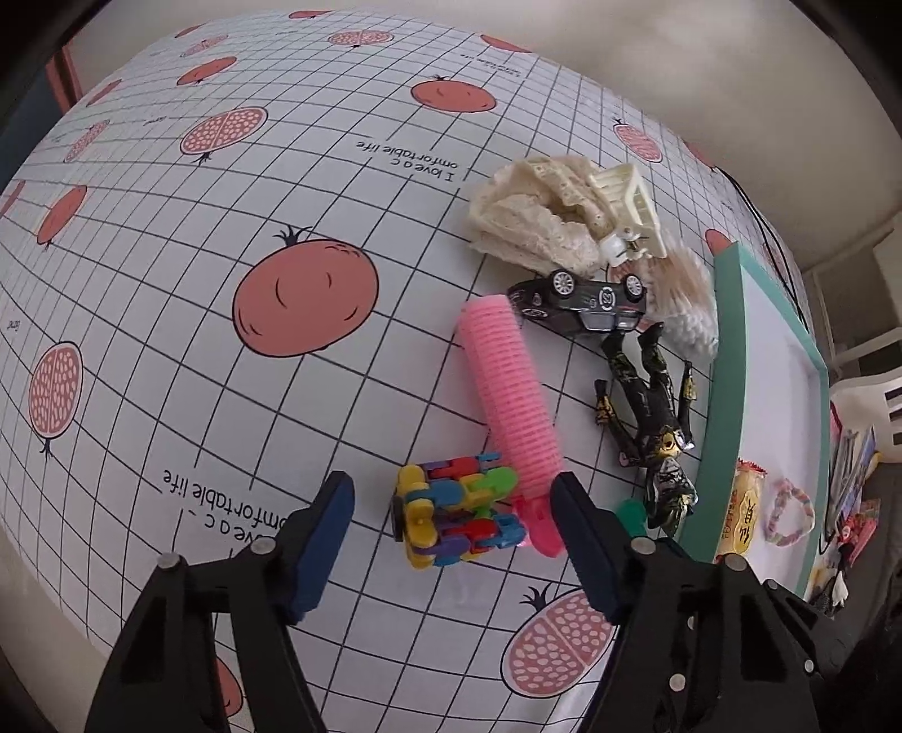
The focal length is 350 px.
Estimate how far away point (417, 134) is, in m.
0.188
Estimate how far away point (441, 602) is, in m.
0.130
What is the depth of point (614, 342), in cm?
16.5
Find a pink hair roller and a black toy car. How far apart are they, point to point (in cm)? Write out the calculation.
Pink hair roller: pixel (499, 360), depth ≈ 13.5 cm
Black toy car: pixel (571, 304), depth ≈ 14.0 cm
Offset across the image ≈ 4.1 cm
Depth offset = 14.0 - 13.5 = 0.5 cm
Straight-line distance = √(offset across the image² + depth offset²) = √(4.1² + 0.5²) = 4.1 cm
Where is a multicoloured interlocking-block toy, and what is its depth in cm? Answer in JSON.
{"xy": [446, 520], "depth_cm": 10.9}
